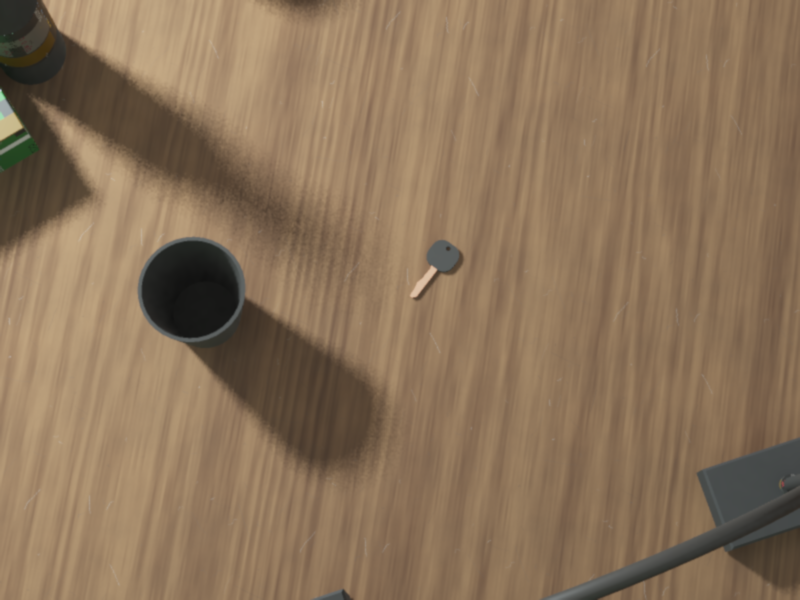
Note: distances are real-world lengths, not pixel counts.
The Euclidean distance from the spot at pixel (220, 347) to the spot at pixel (499, 157) measures 1 ft.
The range from the camera to the cup at (193, 291) is 4 ft.
The key at (437, 262) is at a depth of 4 ft.
Looking through the camera, the spot at pixel (199, 250) is about 4 ft away.
The spot at pixel (225, 279) lies at roughly 4 ft from the camera.
The z-distance from the camera to the spot at pixel (499, 157) is 5 ft.
In this image, the depth of the spot at pixel (767, 251) is roughly 4 ft.
